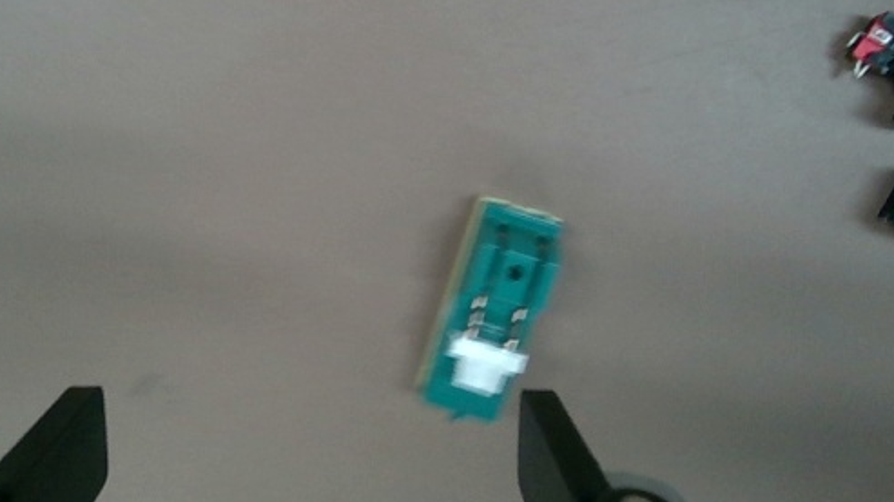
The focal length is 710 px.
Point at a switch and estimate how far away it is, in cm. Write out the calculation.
Pixel: (495, 305)
Edges: (454, 415), (525, 208)
Size in the image = sqrt((525 - 454)**2 + (415 - 208)**2) = 219 px
True size ~ 12.1 cm
Depth = focal length * true size / size in the image = 710 * 12.1 / 219 = 39.2 cm
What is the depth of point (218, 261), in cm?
41.5
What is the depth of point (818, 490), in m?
0.414
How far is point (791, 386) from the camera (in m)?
0.408
